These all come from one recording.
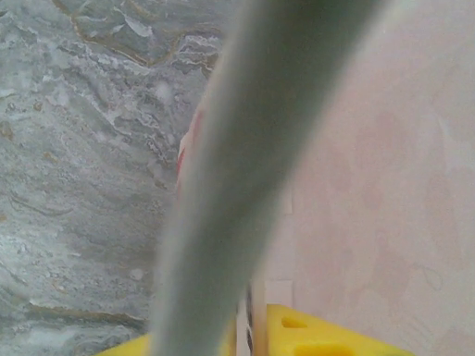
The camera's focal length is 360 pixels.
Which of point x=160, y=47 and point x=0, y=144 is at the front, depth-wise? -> point x=0, y=144
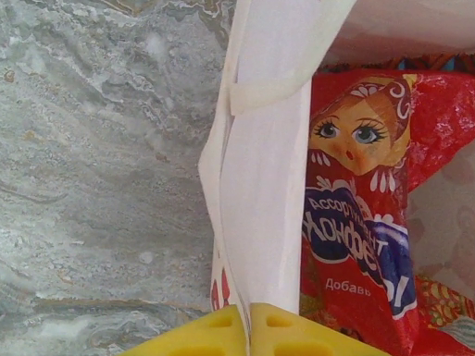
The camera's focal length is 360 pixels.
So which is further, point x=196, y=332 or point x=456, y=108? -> point x=456, y=108
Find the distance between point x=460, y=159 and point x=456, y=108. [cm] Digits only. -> 5.2
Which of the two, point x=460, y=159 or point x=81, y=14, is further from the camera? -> point x=81, y=14
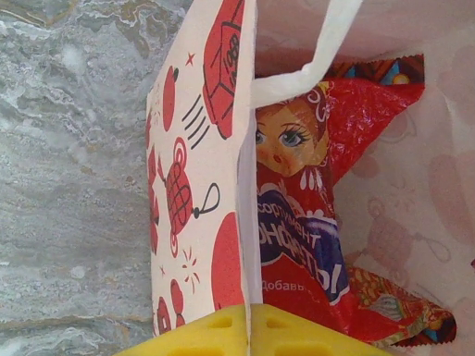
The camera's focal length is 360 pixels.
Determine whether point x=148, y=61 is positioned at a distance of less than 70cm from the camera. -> yes
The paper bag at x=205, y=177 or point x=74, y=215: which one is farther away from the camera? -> point x=74, y=215
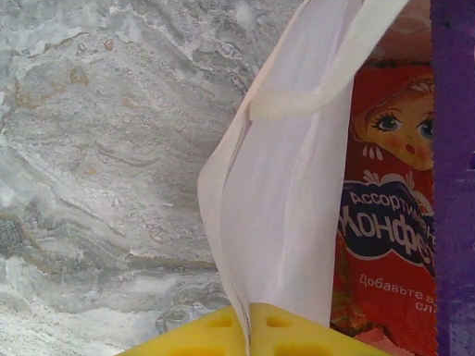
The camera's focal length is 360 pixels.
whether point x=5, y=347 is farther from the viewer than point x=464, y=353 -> yes
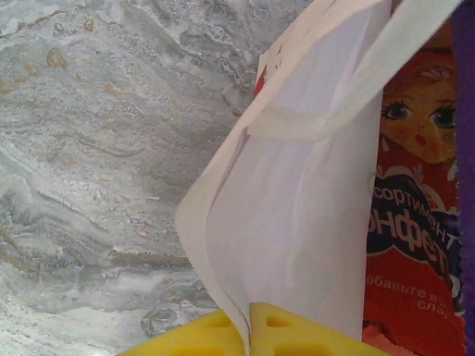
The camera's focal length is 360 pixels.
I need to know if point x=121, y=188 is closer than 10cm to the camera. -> no
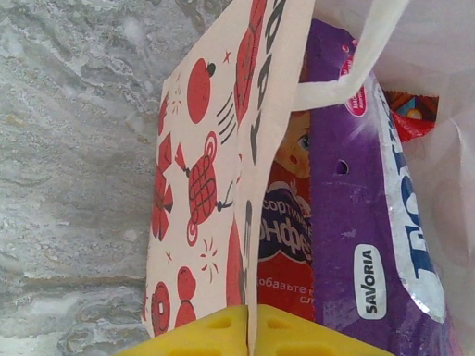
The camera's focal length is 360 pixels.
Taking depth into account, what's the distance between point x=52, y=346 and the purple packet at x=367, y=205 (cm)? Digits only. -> 28.6
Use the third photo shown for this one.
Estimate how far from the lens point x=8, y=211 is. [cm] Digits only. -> 27.6
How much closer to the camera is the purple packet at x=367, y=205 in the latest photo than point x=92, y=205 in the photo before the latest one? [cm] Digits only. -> 13.9
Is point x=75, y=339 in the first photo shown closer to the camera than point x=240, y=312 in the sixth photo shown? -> no
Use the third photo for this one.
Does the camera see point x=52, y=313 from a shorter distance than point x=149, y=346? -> no
